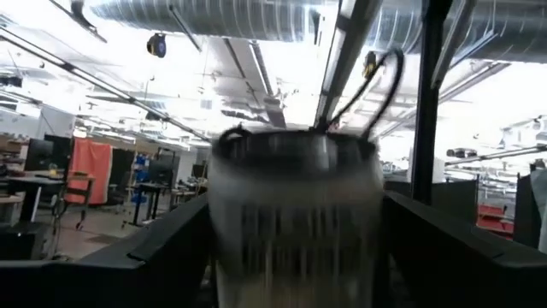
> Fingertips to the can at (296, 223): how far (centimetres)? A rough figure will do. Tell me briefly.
Measured at the fingertips, my distance to the can at (296, 223) is 3 centimetres.
